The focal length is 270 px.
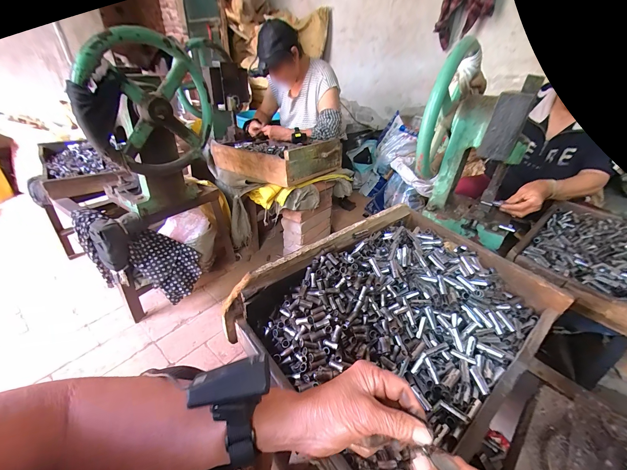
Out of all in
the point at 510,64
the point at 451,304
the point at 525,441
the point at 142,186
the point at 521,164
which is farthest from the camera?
the point at 510,64

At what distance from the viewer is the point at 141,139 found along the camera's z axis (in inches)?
28.01

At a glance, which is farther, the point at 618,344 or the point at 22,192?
the point at 22,192

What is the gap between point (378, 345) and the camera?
437mm

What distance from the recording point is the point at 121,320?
932 millimetres

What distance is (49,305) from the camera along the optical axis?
0.981 meters

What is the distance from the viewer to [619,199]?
1159 mm

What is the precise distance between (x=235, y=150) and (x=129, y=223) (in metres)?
0.469

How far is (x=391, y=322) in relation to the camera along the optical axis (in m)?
0.451

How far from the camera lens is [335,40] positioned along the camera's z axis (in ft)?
7.279

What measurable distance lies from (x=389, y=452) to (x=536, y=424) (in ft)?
0.685

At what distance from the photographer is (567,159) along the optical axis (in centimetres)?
88.1

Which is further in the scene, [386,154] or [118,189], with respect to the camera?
[386,154]

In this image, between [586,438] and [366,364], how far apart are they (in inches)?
12.21

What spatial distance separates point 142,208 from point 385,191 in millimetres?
1282

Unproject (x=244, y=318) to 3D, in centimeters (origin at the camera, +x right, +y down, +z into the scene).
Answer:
(-11.3, 13.7, 43.8)

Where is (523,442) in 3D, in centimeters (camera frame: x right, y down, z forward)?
(27.6, 27.2, 35.0)

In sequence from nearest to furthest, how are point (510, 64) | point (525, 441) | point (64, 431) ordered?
1. point (64, 431)
2. point (525, 441)
3. point (510, 64)

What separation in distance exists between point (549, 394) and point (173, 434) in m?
0.502

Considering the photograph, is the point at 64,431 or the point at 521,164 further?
the point at 521,164

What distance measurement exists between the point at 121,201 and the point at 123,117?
0.282m

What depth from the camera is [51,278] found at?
109.9 cm

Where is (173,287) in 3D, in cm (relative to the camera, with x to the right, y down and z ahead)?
(-47.1, 17.5, 89.7)
